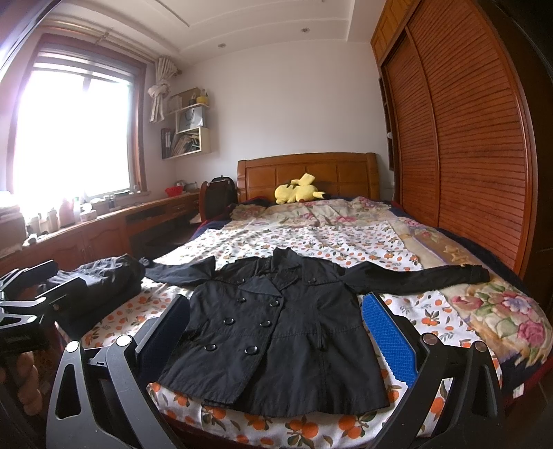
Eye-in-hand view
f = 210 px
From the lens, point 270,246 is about 41 in away.
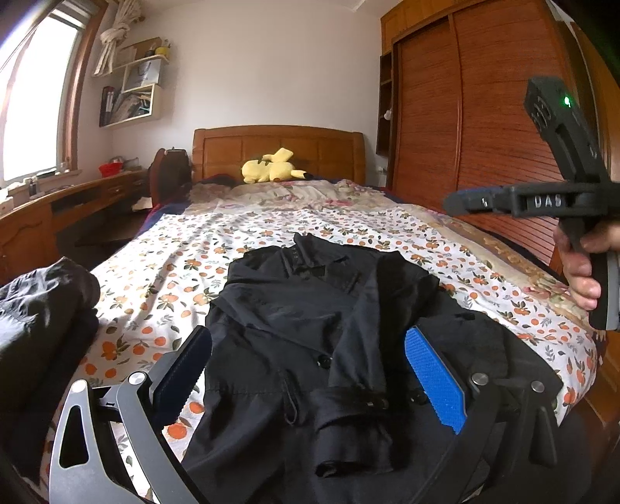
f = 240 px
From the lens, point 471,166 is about 37 in away.
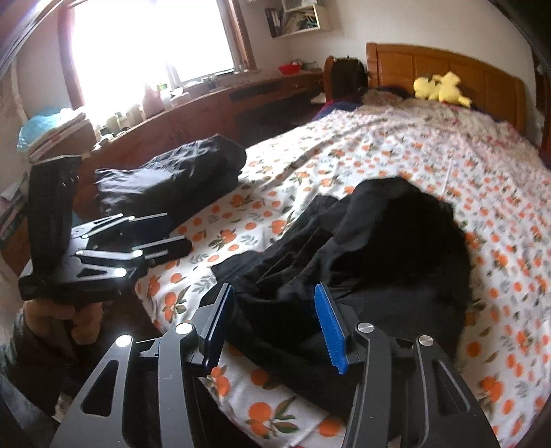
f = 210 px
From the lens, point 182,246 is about 7 in away.
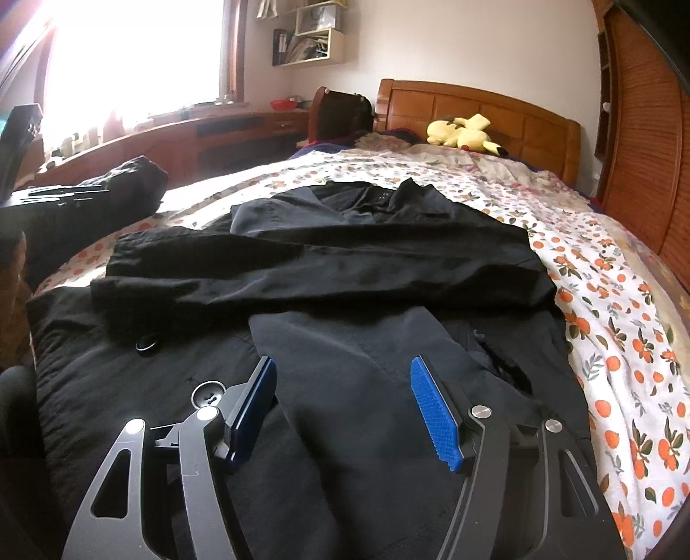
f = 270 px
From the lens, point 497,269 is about 9 in away.
